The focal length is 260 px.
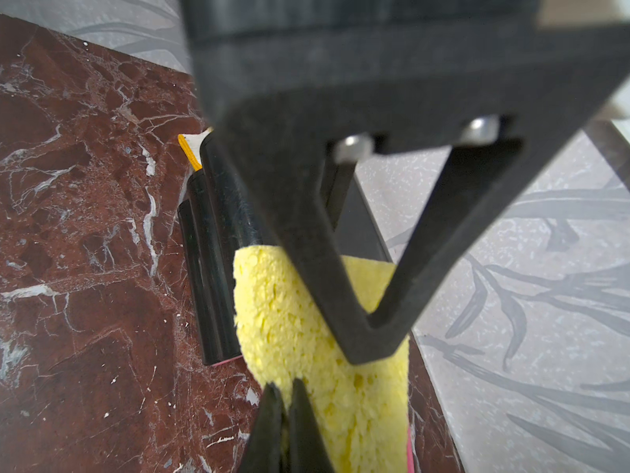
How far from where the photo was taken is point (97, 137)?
1.115 feet

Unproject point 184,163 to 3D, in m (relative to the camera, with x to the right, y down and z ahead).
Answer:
(-0.215, -0.110, 0.409)

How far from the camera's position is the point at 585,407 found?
0.429 metres

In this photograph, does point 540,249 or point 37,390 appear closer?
point 37,390

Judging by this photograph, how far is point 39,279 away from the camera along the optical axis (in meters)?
0.245

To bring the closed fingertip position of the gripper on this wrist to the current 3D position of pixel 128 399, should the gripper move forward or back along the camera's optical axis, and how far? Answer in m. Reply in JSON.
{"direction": "forward", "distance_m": 0.159}

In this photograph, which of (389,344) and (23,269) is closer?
(389,344)

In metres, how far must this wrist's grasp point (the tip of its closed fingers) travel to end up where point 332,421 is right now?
0.021

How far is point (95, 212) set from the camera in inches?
11.89

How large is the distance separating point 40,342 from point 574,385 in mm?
686

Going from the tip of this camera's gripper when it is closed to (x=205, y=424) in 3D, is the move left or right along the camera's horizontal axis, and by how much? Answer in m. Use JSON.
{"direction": "left", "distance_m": 0.114}

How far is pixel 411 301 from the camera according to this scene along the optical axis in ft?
0.253

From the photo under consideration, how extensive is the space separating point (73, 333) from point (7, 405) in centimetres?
6.7

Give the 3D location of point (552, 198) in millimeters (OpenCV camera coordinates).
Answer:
(357, -54, 456)

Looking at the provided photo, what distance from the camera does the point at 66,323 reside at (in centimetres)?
24.5

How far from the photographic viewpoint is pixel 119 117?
372mm

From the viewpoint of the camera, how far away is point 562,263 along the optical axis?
447 millimetres

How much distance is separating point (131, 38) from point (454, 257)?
0.647 metres

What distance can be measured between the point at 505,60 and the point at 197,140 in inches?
18.51

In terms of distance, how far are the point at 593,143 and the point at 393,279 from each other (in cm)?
51.9

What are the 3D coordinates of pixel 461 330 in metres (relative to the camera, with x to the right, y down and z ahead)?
(0.274, 0.168, 0.545)

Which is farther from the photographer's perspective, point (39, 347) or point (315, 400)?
point (39, 347)

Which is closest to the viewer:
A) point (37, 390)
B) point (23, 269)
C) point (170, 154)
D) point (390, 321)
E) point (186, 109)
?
point (390, 321)

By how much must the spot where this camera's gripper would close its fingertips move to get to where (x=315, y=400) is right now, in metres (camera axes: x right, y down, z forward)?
(0.011, 0.003, 0.001)

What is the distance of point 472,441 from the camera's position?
1.733 feet

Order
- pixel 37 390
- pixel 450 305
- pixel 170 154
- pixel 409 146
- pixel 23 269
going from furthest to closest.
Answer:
pixel 450 305 → pixel 170 154 → pixel 23 269 → pixel 37 390 → pixel 409 146

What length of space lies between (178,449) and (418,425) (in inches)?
15.64
